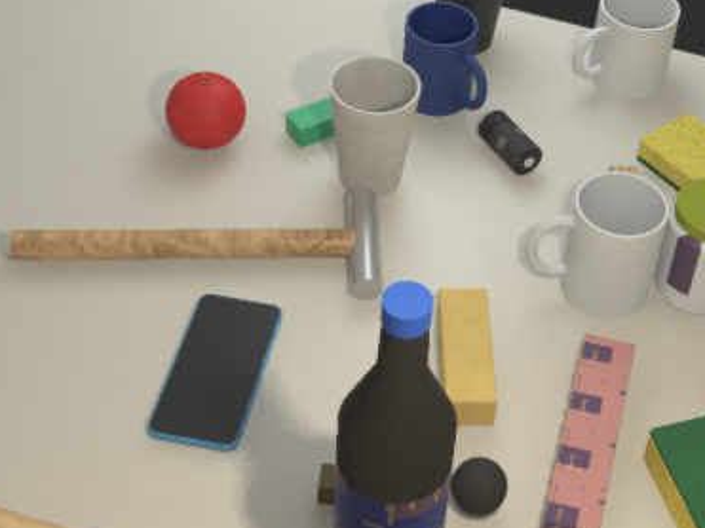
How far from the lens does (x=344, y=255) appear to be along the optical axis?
1272mm

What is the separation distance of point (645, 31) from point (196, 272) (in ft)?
1.593

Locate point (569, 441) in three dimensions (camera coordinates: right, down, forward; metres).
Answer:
(0.164, 0.135, 1.108)

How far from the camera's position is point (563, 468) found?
1.091 meters

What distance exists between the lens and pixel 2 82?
1.428 m

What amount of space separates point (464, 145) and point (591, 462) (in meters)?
0.399

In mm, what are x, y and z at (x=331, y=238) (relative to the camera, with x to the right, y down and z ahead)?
(-18, -22, 1265)

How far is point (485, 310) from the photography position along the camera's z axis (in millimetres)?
1205

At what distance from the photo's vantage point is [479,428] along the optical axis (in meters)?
1.161

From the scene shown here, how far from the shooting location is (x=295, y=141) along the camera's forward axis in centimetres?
138.1

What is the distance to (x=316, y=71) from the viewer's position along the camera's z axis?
4.775 feet

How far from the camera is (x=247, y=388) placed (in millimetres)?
1174

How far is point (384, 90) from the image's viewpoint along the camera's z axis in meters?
1.318

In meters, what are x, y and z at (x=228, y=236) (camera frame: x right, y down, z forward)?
(-0.105, -0.024, 1.262)
